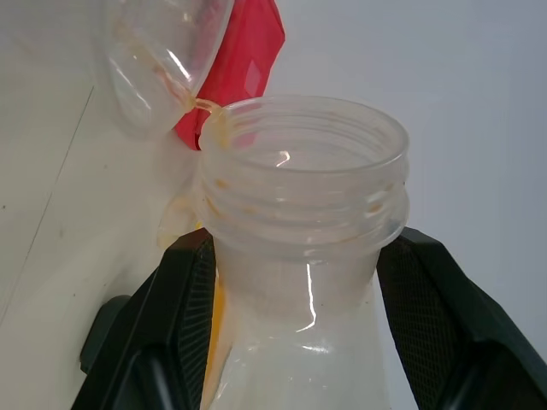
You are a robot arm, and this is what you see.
Prompt: Of the spot at <345, 294> and the spot at <438, 295>, which is a longer way from the camera? Reply in plain English.
Response: Out of the spot at <345, 294> and the spot at <438, 295>, the one further from the camera is the spot at <345, 294>.

Prompt: So how far away from us is the spot at <370, 233> in this picture? Roughly is fine. Reply in plain English.
Response: The camera's distance to the spot at <370, 233> comes out to 0.08m.

Prompt: Compute the depth of the spot at <213, 272> in camera coordinates. Roughly is fine. Reply in plain English.
Response: The distance from the camera to the spot at <213, 272> is 0.08m.

Prompt: If I'm looking through this camera, how far away is the spot at <238, 258>? Roughly is fine. Reply in plain English.
Response: Relative to the camera, the spot at <238, 258> sits at a depth of 0.08m.

